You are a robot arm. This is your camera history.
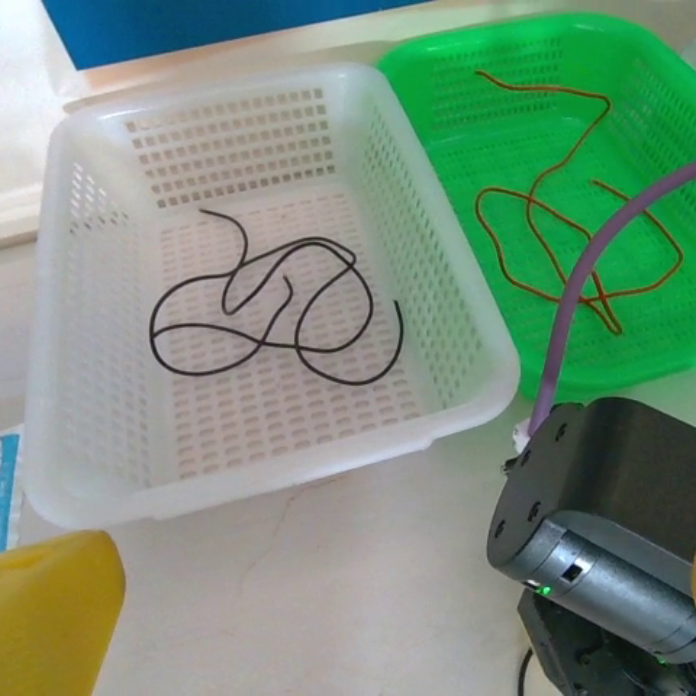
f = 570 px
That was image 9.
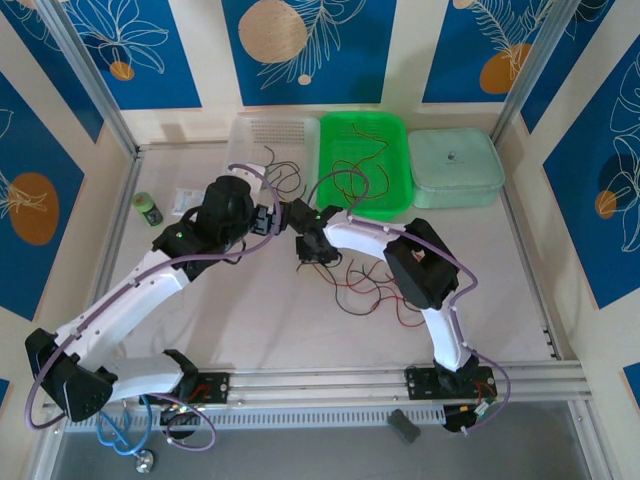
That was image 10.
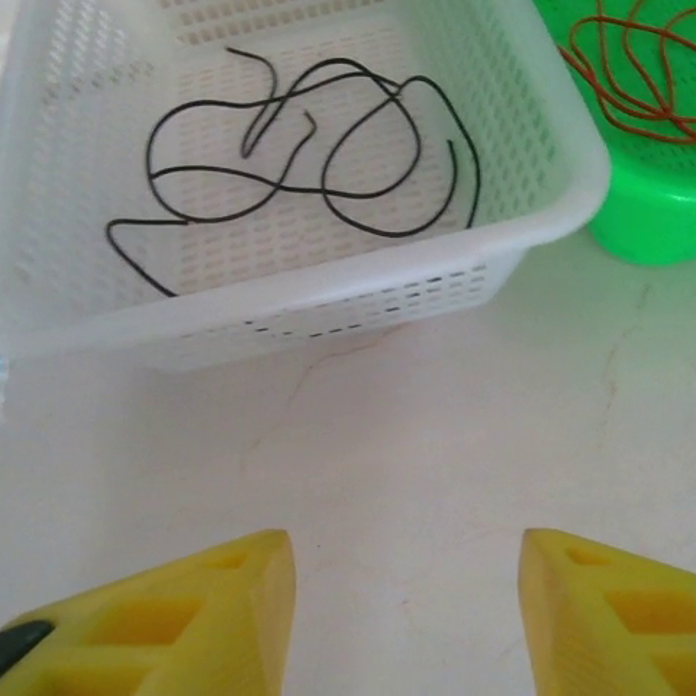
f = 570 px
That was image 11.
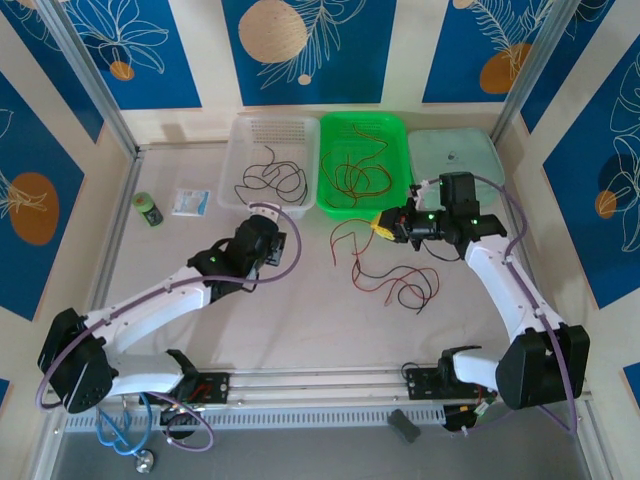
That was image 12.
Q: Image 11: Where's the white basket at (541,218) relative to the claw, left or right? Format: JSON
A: {"answer": "right"}
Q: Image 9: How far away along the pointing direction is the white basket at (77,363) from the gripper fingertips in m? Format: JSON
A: {"answer_m": 0.233}
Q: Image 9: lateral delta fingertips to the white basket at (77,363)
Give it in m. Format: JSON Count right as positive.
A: {"right_m": -0.196}
